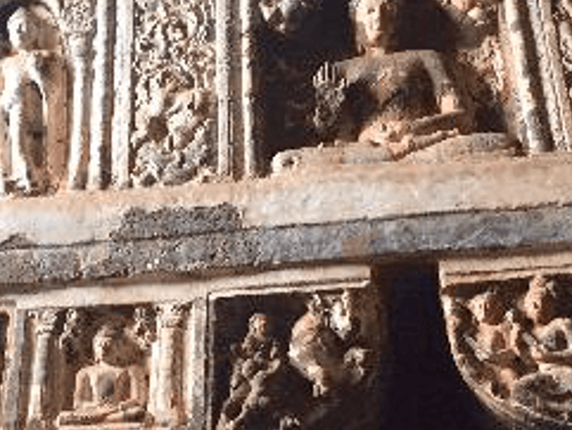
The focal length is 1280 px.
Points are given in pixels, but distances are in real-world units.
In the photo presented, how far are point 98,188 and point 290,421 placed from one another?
125 cm

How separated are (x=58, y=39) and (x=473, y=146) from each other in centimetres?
183

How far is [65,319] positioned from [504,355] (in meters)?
1.55

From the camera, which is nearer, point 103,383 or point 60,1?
point 103,383

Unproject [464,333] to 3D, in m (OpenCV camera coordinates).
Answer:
(0.60, 0.40, 4.43)

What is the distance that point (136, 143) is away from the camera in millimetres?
5020

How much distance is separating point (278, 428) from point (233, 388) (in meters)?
0.22

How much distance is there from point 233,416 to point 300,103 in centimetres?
152

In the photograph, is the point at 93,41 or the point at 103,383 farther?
the point at 93,41

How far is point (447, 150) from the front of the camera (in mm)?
4853

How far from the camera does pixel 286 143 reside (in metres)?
5.19

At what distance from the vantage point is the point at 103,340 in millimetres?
4563

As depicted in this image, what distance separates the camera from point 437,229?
4564 millimetres

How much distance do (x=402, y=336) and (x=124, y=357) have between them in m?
1.07

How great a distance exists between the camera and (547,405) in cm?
423

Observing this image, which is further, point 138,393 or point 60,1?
point 60,1

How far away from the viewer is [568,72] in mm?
4991

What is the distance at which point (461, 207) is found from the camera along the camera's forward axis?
4603mm

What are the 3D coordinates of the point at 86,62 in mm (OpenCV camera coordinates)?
(-832, -636, 5299)

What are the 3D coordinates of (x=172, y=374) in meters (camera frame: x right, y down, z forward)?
(-0.40, 0.56, 4.46)

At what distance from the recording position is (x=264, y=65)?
17.4ft
